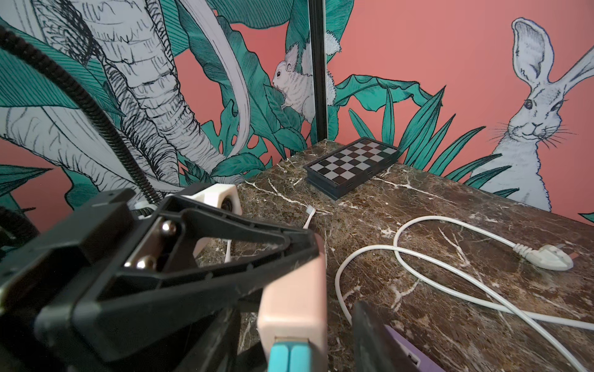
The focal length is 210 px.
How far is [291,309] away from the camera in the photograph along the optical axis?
74mm

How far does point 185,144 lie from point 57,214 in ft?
0.92

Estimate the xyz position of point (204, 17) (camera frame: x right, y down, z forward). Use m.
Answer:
(-0.198, -0.356, 0.458)

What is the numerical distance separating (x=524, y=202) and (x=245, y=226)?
621mm

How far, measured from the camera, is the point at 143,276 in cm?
6.6

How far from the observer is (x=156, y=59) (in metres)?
0.43

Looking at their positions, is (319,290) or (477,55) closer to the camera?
(319,290)

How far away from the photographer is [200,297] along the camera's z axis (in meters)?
0.07

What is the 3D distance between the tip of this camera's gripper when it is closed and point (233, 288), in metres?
0.04

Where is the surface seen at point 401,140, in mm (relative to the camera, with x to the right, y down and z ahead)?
(306, -134, 592)

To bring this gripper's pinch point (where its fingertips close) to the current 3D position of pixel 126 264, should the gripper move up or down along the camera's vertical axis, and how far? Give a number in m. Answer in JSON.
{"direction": "up", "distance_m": 0.028}

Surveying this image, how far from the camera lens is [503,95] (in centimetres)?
40.6

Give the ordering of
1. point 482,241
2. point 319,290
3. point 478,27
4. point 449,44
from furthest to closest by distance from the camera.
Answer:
point 449,44 → point 478,27 → point 482,241 → point 319,290

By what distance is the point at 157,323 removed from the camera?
0.217ft

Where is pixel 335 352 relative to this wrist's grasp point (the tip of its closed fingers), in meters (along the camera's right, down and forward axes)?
(0.052, 0.139, 0.168)

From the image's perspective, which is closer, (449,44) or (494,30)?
(494,30)

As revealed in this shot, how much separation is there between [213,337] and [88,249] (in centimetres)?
5.1

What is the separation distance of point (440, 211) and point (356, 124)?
368mm

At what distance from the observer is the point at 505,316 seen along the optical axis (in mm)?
271

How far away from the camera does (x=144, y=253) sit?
78mm

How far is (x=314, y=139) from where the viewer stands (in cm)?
81.9

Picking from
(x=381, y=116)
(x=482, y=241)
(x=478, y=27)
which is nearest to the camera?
(x=482, y=241)

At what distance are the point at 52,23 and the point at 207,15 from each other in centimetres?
25.9

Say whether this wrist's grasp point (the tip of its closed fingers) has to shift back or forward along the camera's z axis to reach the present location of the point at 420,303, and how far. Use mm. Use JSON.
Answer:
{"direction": "forward", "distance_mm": 200}

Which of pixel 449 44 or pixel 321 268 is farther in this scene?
pixel 449 44

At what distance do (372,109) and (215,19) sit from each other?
1.513 feet

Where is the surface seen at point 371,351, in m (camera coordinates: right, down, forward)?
(0.025, 0.047, 0.066)
